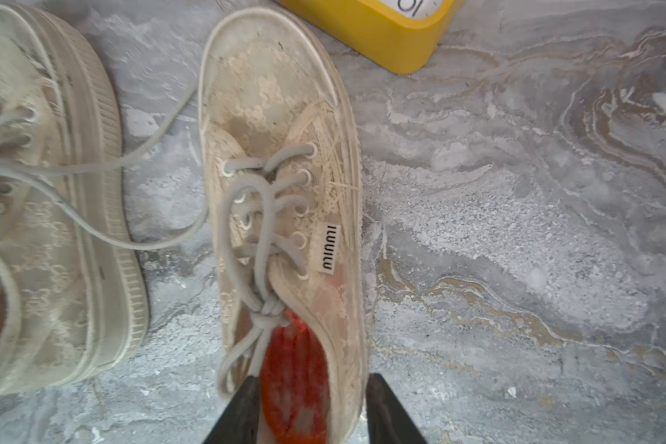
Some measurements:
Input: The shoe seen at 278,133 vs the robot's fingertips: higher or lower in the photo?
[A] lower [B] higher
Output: B
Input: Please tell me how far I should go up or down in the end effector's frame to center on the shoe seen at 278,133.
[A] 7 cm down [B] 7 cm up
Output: B
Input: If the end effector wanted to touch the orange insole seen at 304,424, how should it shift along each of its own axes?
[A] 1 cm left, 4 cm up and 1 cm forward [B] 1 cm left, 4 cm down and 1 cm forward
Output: B
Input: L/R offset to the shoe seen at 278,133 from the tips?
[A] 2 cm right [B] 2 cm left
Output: B
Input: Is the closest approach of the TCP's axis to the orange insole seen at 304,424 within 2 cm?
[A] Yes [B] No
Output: B
